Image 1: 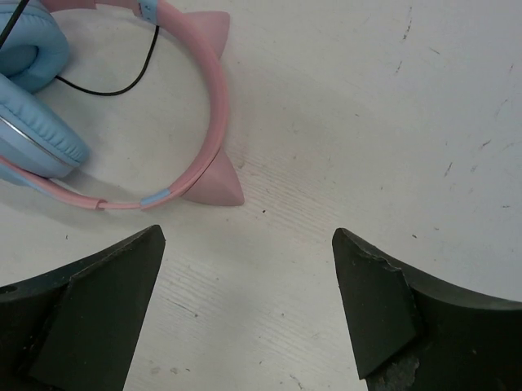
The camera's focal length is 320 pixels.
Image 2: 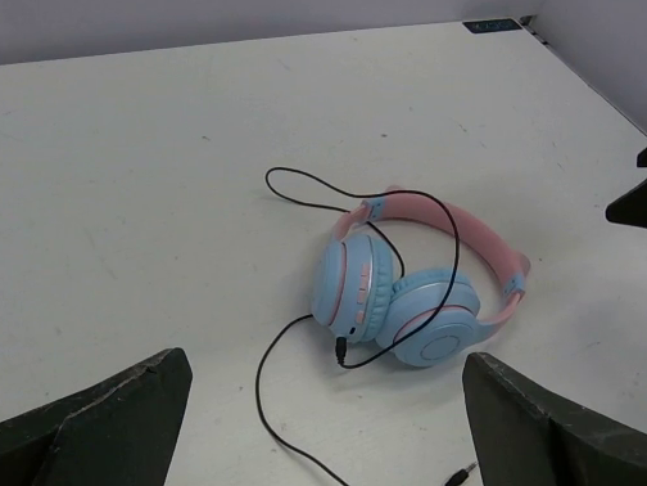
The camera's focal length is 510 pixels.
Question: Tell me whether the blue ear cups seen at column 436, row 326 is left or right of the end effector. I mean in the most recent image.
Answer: right

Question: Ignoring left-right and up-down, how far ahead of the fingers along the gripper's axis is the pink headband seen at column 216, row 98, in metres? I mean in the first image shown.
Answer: 0.154

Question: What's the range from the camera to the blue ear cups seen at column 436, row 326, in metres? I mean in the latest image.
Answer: 0.377

